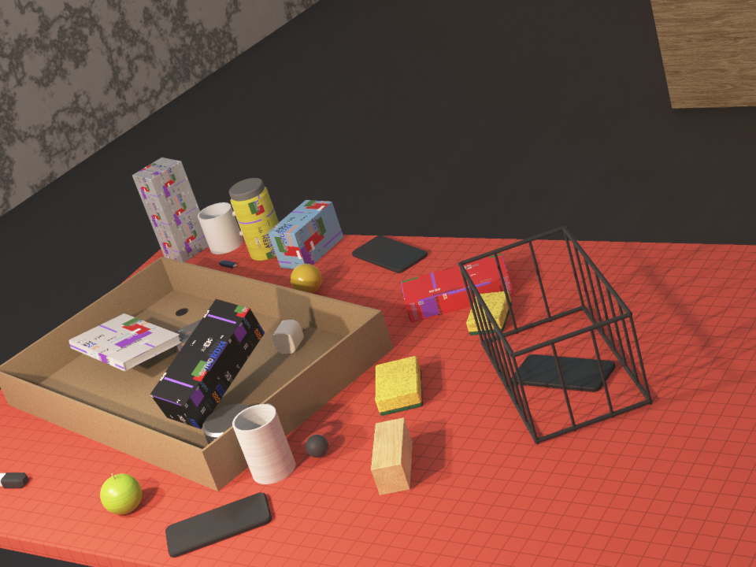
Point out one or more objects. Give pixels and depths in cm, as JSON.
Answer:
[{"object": "box", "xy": [208, 363], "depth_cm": 232.7}]

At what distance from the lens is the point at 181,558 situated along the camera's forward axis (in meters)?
2.10

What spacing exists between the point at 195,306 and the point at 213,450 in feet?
1.99

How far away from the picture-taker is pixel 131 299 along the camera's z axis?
2779 millimetres

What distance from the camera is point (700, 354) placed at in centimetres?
217.6

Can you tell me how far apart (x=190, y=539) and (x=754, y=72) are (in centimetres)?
267.0

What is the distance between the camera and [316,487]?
215.5 cm

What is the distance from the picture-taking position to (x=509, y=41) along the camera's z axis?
17.342ft

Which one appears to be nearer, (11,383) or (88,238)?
(11,383)

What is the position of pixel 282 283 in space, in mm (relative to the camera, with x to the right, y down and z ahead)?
(-178, -1, 2751)

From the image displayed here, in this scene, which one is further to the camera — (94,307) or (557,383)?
(94,307)

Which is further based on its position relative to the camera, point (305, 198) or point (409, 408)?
point (305, 198)

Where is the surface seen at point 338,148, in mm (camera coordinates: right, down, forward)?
(-131, -445, 4869)

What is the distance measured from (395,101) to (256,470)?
9.999 feet

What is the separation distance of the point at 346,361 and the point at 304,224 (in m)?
0.47

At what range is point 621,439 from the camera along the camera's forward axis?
80.82 inches

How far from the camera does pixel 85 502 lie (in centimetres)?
229.3

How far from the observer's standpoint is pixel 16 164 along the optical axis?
205.34 inches
